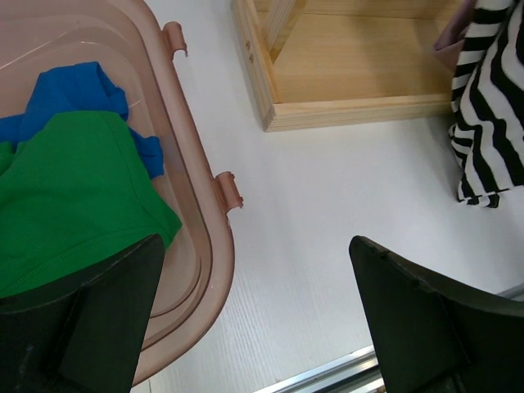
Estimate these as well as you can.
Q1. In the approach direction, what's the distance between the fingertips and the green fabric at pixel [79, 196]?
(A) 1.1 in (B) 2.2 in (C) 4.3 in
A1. C

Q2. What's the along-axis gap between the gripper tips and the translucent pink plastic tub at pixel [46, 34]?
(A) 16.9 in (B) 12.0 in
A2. B

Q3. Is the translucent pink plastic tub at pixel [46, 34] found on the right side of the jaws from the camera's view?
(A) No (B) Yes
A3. A

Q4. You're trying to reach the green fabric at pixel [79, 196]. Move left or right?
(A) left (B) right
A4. A

